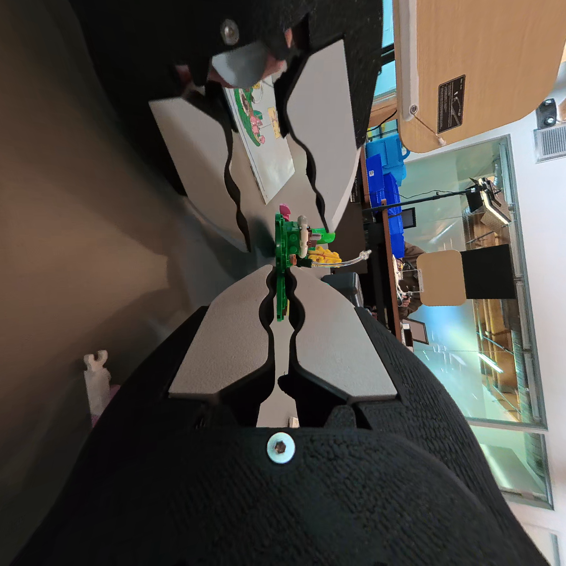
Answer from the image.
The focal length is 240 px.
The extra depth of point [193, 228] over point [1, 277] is 2.9 inches.
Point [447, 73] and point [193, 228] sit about 18.8 inches from each other.
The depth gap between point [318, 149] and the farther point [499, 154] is 119.4 inches.
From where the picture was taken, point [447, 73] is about 14.4 inches away.
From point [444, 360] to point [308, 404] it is 164.8 inches.
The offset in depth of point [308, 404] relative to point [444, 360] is -130.9 inches.
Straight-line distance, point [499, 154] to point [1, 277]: 180.7 inches.
